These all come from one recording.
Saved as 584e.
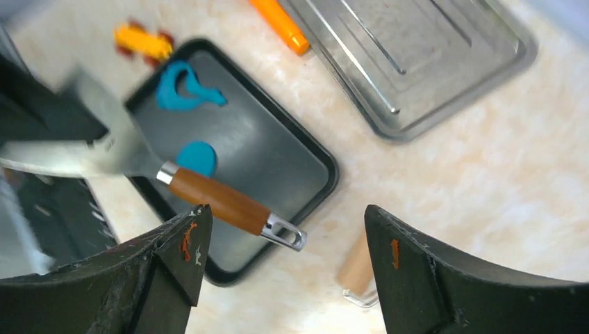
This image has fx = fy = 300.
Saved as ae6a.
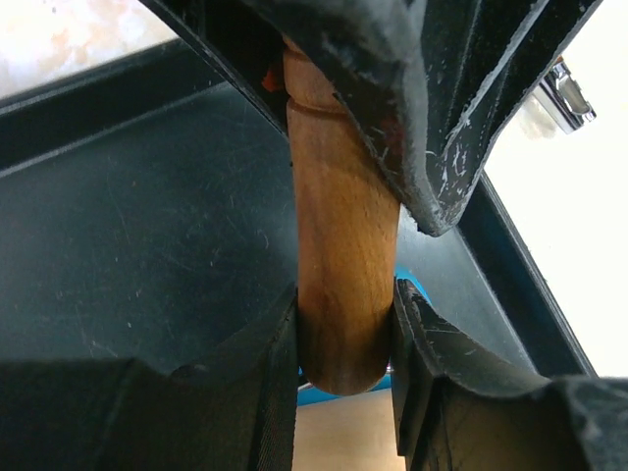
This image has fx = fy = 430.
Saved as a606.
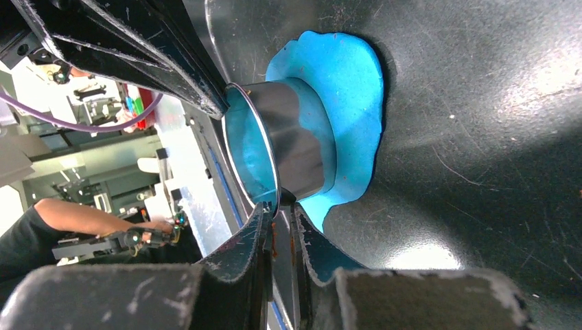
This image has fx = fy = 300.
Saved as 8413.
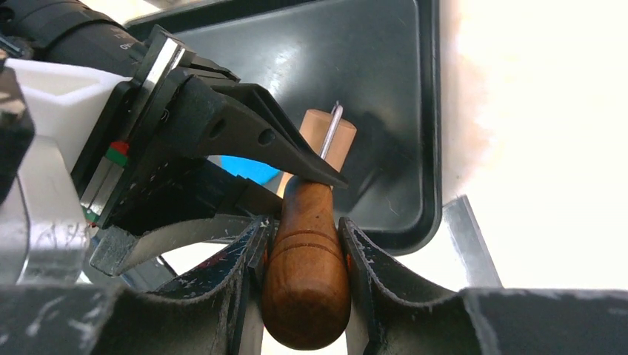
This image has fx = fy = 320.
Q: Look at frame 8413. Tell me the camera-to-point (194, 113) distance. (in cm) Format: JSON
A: {"value_cm": 9.8}
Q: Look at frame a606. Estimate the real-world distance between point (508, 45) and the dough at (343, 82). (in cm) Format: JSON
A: {"value_cm": 5.9}
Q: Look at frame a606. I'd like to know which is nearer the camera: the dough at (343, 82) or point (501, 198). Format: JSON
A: {"value": "point (501, 198)"}
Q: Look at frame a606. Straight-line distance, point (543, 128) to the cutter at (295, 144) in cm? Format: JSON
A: {"value_cm": 8.5}
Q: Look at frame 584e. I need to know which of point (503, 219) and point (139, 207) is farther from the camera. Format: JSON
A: {"value": "point (139, 207)"}
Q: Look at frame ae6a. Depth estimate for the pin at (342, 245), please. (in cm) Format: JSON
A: {"value_cm": 10.3}
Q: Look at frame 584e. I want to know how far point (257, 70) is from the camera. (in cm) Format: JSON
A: {"value_cm": 48.3}
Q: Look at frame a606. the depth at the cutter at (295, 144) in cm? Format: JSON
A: {"value_cm": 13.2}
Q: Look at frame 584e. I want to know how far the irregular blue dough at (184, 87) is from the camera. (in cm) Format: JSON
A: {"value_cm": 49.7}
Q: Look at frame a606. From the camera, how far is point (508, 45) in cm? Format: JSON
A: {"value_cm": 7.2}
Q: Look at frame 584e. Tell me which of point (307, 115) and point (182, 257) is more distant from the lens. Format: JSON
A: {"value": "point (307, 115)"}
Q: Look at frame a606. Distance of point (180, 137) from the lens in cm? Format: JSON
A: {"value_cm": 52.5}
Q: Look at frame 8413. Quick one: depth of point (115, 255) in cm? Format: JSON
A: {"value_cm": 11.1}
